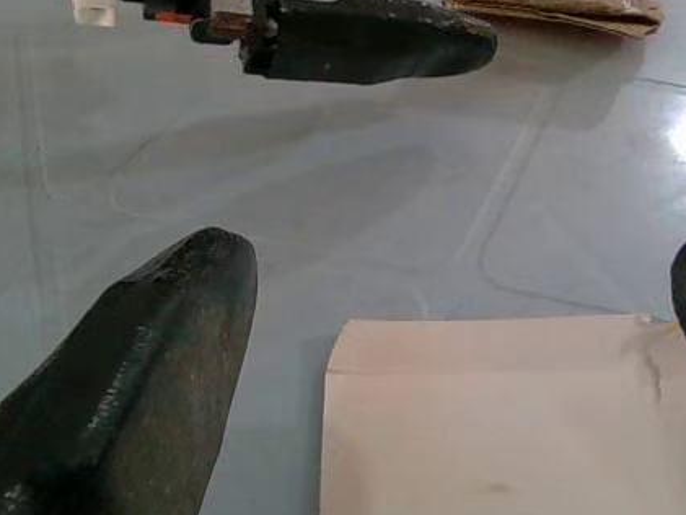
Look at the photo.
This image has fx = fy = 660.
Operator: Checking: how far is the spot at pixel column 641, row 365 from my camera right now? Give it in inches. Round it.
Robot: 6 inches.
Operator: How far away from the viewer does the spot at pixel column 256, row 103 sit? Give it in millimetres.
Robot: 214 millimetres.
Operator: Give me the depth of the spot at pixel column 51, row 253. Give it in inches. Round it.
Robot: 7 inches.
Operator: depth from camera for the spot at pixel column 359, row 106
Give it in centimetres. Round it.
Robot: 21 centimetres.
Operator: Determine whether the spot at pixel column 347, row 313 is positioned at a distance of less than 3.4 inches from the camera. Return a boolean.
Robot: False
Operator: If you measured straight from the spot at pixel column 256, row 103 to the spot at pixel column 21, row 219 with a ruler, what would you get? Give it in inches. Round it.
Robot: 3 inches.
